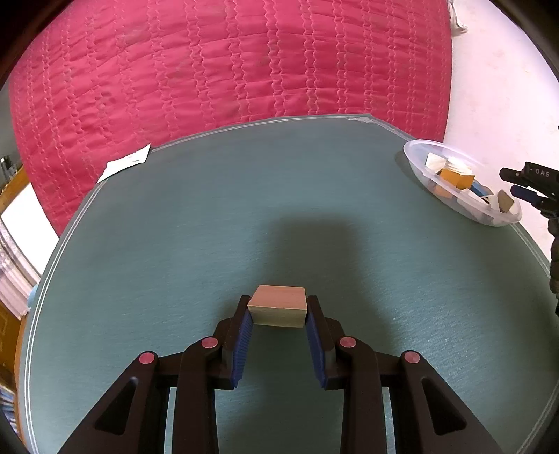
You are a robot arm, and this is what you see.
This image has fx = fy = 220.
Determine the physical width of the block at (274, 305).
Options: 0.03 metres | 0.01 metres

0.03 metres

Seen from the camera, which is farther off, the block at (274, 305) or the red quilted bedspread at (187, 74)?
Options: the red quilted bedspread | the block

the red quilted bedspread

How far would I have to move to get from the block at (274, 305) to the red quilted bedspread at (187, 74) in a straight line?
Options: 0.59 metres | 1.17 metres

0.59 metres

